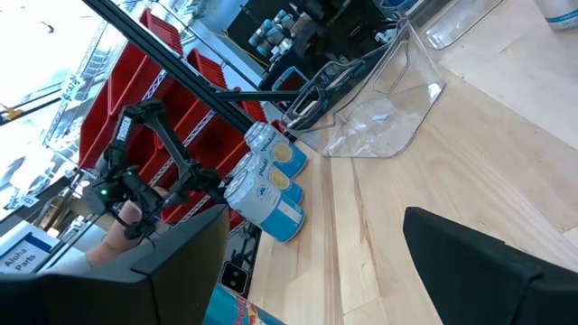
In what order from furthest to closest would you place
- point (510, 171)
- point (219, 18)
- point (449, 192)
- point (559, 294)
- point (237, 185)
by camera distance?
point (219, 18) → point (237, 185) → point (449, 192) → point (510, 171) → point (559, 294)

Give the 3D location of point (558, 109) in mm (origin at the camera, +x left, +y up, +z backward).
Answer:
(-230, 46, -248)

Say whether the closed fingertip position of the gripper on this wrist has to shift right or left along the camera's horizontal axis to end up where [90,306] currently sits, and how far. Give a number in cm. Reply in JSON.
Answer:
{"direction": "left", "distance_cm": 4.0}

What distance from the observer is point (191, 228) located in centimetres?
8.2

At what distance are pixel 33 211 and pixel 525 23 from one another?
464.9 cm

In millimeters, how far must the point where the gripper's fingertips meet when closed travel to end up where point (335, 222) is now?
297

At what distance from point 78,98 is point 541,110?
4349 mm

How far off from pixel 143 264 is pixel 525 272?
80mm

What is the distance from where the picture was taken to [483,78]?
1.151 feet

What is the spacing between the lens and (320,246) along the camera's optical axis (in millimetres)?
390

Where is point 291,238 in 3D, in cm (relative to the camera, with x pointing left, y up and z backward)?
(-0.2, -11.7, -45.9)

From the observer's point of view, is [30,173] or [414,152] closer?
[414,152]

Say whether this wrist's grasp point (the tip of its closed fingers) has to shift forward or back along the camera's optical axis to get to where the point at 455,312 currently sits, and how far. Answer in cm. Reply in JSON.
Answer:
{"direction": "back", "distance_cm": 3.0}

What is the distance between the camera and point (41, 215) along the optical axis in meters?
3.50

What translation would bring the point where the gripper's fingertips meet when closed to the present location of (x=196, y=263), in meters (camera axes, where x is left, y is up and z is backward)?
(0.035, -0.008, 0.032)

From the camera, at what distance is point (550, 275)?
0.06 m

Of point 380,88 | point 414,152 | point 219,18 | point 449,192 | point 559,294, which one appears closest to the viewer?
point 559,294

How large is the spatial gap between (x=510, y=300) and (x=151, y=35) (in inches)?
32.51

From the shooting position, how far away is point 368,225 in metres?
0.34

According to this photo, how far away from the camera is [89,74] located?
345.8cm

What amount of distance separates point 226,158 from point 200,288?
1641mm

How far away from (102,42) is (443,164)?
4138 mm

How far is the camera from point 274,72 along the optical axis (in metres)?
3.35

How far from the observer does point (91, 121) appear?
2.11 m

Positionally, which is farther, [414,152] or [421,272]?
[414,152]

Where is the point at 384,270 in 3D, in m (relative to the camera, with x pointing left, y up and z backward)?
(-0.091, -0.103, -0.281)
